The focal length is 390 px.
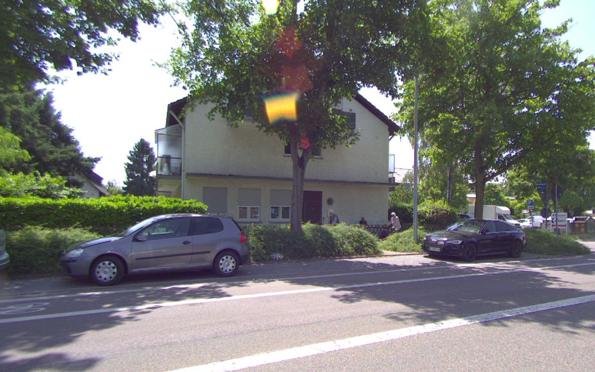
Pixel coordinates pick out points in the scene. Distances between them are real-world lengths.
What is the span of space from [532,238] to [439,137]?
6590 mm

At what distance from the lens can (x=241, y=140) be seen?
831 inches

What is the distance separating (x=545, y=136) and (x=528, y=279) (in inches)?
469

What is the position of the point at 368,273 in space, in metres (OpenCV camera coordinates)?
(1.80, 2.13, 9.65)

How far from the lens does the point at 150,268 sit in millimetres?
8772

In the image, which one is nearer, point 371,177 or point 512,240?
point 512,240

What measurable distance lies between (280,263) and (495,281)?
585 cm

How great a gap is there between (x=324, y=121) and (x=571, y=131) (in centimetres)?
1267

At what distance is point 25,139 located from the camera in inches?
1364

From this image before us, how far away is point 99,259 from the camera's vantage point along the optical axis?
8245 mm

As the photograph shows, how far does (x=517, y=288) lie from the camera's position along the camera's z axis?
737cm

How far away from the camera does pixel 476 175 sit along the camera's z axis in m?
18.5

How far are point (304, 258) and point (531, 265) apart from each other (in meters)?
6.94

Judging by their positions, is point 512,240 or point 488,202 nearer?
point 512,240

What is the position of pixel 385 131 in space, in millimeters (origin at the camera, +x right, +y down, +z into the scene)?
(5475, -3255, 24160)

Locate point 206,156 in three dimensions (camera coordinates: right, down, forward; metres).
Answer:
(-4.67, -1.43, 20.39)

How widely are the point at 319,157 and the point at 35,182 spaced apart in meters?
14.1

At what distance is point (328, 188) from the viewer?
22.7 metres

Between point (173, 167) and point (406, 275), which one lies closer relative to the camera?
point (406, 275)

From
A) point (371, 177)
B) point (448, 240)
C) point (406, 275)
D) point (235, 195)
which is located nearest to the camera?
point (406, 275)

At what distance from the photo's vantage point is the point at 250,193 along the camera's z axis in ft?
69.4

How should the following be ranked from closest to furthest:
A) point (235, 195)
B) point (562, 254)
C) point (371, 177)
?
point (562, 254), point (235, 195), point (371, 177)

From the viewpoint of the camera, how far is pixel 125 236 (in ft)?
28.0
